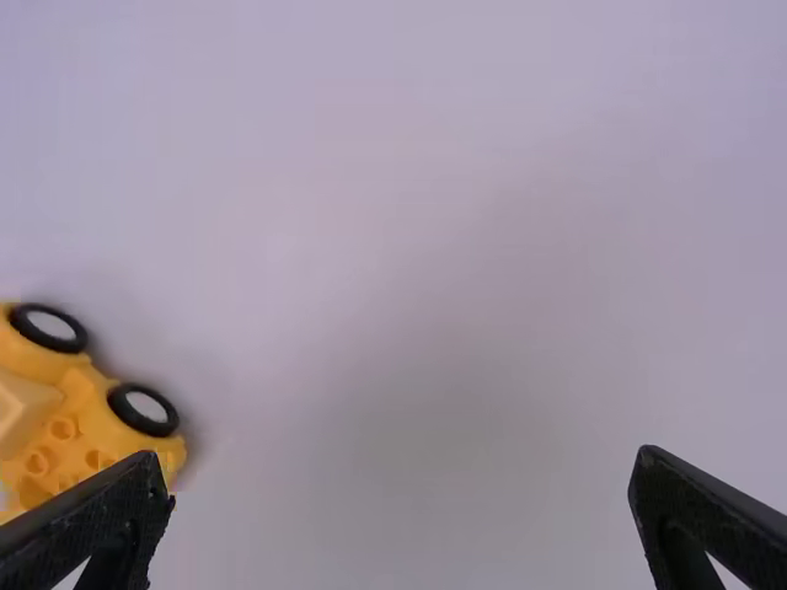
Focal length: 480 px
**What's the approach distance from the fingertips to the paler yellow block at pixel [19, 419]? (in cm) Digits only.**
5.4

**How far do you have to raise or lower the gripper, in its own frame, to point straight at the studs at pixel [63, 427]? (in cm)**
4.4 down

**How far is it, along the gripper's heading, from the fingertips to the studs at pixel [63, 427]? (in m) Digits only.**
0.065

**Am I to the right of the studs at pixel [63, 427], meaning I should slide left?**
yes

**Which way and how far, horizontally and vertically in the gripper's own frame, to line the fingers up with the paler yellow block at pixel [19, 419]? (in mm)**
125 to the left, 31 down

